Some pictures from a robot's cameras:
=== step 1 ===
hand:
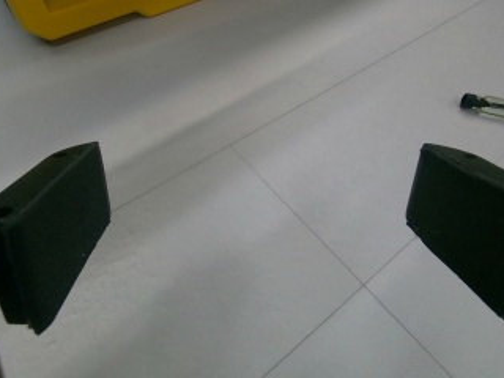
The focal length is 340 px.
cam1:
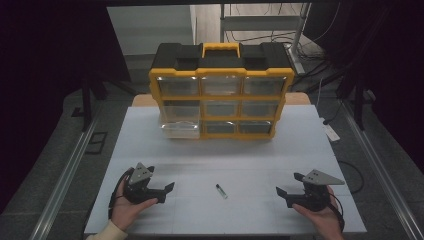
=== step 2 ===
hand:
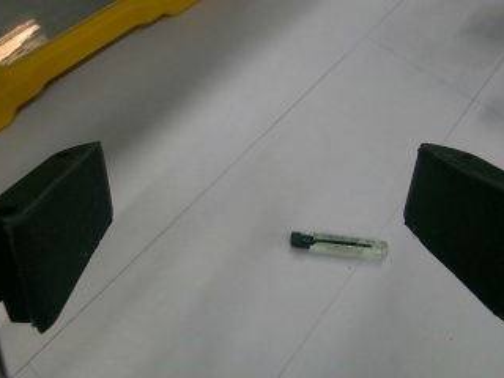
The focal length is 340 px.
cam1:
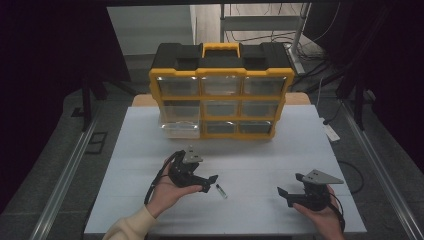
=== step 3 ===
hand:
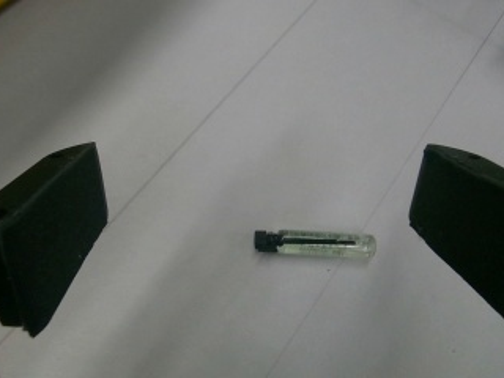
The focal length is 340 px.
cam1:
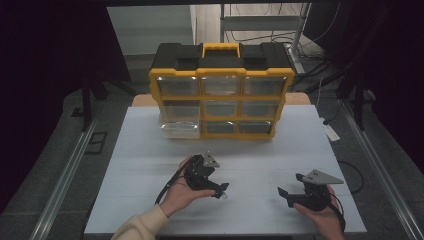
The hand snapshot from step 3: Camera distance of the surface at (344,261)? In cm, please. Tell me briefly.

Roughly 15.4 centimeters.

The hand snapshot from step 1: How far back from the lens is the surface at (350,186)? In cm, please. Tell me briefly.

17.1 centimeters.

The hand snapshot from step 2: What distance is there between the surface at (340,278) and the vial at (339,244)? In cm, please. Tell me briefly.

Around 1.8 centimeters, point to point.

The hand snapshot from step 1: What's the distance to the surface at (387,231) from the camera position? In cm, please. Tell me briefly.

Roughly 15.9 centimeters from the viewpoint.

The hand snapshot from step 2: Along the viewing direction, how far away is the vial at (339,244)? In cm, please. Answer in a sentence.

I'd estimate 18.8 centimeters.

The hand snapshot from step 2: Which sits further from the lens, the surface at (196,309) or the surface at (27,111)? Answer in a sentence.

It would be the surface at (27,111).

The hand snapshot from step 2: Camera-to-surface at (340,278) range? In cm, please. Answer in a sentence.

It's roughly 18.6 centimeters from the lens.

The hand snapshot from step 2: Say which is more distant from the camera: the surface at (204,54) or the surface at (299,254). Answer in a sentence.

The surface at (204,54), it's more distant.

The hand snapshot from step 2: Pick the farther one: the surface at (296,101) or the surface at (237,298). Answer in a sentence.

I'd go with the surface at (296,101).

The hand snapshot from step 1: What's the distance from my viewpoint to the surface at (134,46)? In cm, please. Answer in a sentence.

The depth is 21.8 centimeters.

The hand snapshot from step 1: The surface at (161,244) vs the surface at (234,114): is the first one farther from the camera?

No

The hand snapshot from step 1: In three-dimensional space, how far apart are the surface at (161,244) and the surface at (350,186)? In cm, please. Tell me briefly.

About 9.4 centimeters, straight-line.

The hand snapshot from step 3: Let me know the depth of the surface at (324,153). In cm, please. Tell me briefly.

Approximately 17.1 centimeters.

